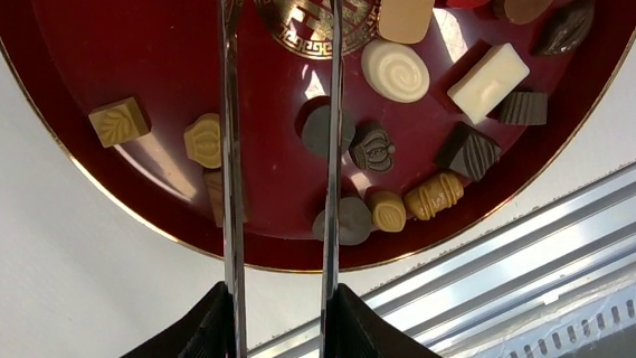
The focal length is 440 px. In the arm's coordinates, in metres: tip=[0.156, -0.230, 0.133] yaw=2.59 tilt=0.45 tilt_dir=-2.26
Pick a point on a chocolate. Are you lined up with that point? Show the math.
Chocolate: at (566, 31)
Spot straight below the gripper: (269, 188)
Gap right in the picture ≈ 0.150 m
Gap up in the picture ≈ 0.085 m
Picture right, in the arm's axes = (cos(yaw), sin(yaw)) = (cos(2.59), sin(2.59)) = (-0.852, 0.524)
Picture up, in the arm's axes = (-sin(yaw), cos(yaw)) = (-0.524, -0.852)
Move = gap right × picture right + gap up × picture up = 0.150 × (-0.852, 0.524) + 0.085 × (-0.524, -0.852) = (-0.172, 0.006) m
Target = tip + move = (0.156, -0.230) + (-0.172, 0.006) = (-0.016, -0.224) m
Distance to move = √((-0.172)² + 0.006²) = 0.172 m
Lined up (within 0.02 m)? 0.172 ≥ 0.02, so no
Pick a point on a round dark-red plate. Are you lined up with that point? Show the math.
Round dark-red plate: at (92, 38)
Spot straight below the gripper: (269, 188)
Gap right in the picture ≈ -0.086 m
Gap up in the picture ≈ 0.079 m
Picture right, in the arm's axes = (cos(yaw), sin(yaw)) = (cos(2.59), sin(2.59)) = (-0.852, 0.524)
Picture up, in the arm's axes = (-sin(yaw), cos(yaw)) = (-0.524, -0.852)
Move = gap right × picture right + gap up × picture up = -0.086 × (-0.852, 0.524) + 0.079 × (-0.524, -0.852) = (0.032, -0.112) m
Target = tip + move = (0.156, -0.230) + (0.032, -0.112) = (0.188, -0.342) m
Distance to move = √(0.032² + (-0.112)²) = 0.116 m
Lined up (within 0.02 m)? 0.116 ≥ 0.02, so no
